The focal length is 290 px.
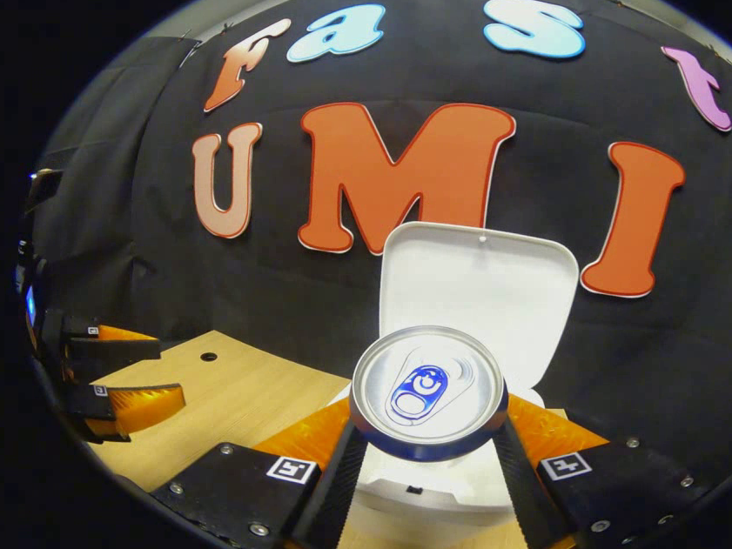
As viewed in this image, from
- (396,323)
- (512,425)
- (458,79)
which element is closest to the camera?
(512,425)

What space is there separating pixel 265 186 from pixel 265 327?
1.337 feet

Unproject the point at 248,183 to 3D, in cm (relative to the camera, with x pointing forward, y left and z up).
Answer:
(53.5, 26.1, 21.6)

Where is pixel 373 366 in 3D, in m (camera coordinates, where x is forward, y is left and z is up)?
(0.109, -0.002, -0.043)

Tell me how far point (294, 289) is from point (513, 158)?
50.6cm

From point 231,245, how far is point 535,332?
657 mm

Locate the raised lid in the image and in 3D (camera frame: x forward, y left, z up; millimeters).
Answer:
(474,284), at (233, -95, -10)

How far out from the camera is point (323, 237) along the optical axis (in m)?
0.508

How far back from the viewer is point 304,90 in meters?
0.413

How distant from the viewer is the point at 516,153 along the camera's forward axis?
1.061 feet

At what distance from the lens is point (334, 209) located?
47.3cm

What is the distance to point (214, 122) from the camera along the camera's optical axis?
20.84 inches

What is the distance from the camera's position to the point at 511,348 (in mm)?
231

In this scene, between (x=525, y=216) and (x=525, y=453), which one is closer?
(x=525, y=453)

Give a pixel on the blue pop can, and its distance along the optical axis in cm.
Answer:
(428,391), 9.6 cm

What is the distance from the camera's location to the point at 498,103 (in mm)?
303

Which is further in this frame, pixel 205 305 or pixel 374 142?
pixel 205 305

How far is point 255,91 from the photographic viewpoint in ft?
1.492

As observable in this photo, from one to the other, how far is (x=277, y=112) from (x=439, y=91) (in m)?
0.316
